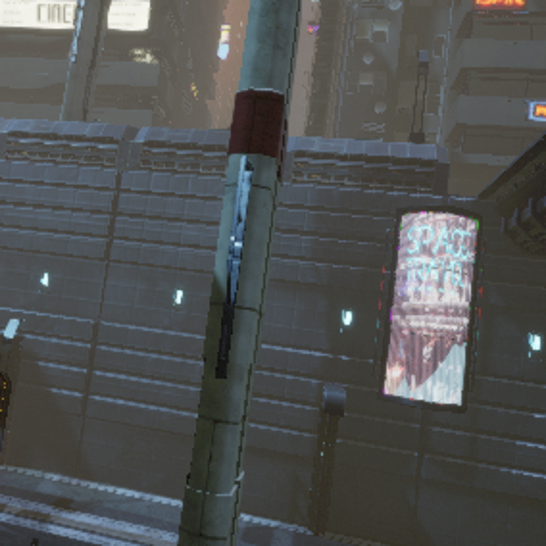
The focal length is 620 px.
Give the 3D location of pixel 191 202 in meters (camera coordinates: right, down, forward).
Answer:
(-3.24, -2.70, 23.17)

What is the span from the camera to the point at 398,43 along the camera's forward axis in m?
35.0

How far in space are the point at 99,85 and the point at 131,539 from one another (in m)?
28.1

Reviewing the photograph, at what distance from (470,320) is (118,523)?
13.1 meters

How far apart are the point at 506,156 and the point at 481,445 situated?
16288mm

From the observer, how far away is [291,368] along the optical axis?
2229 cm

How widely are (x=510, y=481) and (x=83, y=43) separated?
80.1 ft

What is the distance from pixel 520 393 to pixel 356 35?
22.1 meters

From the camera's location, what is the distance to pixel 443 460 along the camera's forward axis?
2168 centimetres

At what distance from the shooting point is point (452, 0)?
36133mm

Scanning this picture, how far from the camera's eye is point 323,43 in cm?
3677

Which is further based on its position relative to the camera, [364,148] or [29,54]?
[29,54]

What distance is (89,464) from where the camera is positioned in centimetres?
2247

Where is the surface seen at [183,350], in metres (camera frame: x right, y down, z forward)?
(-3.43, 2.85, 22.55)

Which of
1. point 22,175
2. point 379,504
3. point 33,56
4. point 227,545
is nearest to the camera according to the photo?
point 227,545

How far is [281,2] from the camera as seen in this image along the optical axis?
10.5 m

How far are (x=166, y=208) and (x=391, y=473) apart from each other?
12269 mm

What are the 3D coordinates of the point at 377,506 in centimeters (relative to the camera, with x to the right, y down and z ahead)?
(332, 785, 2183)

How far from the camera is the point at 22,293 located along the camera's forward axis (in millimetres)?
23378

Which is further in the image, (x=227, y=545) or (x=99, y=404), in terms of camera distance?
(x=99, y=404)

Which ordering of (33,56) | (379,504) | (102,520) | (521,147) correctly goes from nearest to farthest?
(102,520) < (379,504) < (521,147) < (33,56)

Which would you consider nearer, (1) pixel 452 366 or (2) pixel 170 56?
(1) pixel 452 366

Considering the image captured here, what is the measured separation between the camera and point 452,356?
22257 mm
